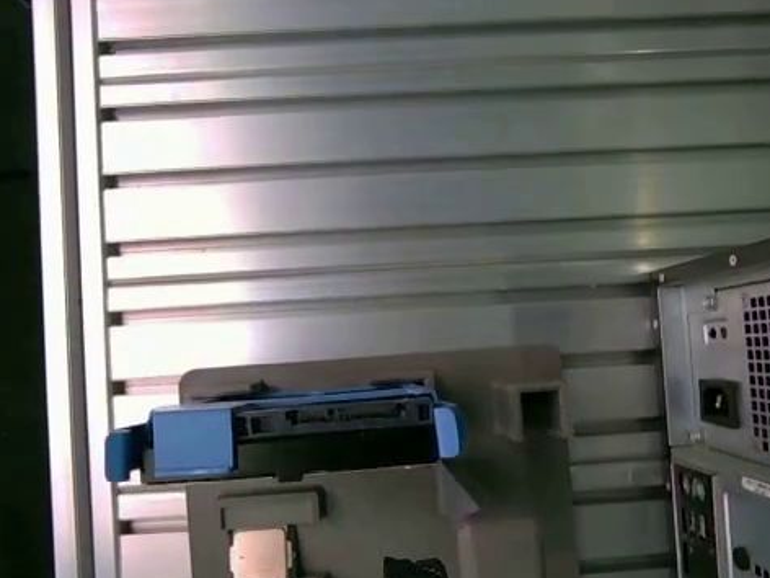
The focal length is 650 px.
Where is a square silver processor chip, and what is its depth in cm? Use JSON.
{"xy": [258, 554], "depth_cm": 35.0}
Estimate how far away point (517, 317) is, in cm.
37.4
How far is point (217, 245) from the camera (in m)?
0.374
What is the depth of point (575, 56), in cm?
38.0
